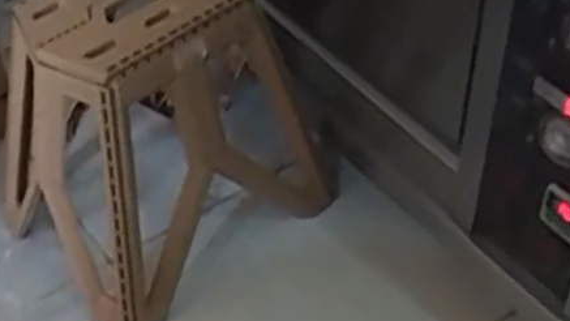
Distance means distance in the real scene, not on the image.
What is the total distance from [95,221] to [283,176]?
0.296 m

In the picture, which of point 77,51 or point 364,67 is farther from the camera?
point 364,67

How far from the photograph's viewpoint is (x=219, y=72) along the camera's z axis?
132.4 centimetres

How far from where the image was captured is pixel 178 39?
1106 mm

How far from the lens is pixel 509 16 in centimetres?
88.6

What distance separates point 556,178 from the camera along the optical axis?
929 mm

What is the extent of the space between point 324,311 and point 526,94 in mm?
527

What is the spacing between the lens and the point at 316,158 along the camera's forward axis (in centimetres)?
128.1

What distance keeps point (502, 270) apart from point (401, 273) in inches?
7.38

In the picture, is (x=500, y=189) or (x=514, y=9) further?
(x=500, y=189)

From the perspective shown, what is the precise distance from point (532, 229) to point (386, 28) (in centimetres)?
27.2

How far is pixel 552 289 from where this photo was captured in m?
1.016

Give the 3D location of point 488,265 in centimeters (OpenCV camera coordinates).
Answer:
(23.0, 12.0, 109.8)

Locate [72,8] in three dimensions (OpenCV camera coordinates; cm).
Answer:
(-25.4, -18.2, 111.7)

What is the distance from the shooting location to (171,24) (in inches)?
44.51

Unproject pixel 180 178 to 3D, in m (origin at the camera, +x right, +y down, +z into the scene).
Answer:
(-0.141, 0.024, 1.270)

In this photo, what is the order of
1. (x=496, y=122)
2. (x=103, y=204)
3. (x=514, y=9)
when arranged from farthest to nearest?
(x=103, y=204)
(x=496, y=122)
(x=514, y=9)

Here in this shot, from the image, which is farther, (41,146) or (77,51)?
(41,146)

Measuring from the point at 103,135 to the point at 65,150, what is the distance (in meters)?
0.080

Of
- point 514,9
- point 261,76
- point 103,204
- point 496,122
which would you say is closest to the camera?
point 514,9

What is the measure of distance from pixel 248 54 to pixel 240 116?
11.6cm

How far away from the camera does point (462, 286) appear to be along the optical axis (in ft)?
3.803

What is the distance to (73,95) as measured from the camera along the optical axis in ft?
3.511
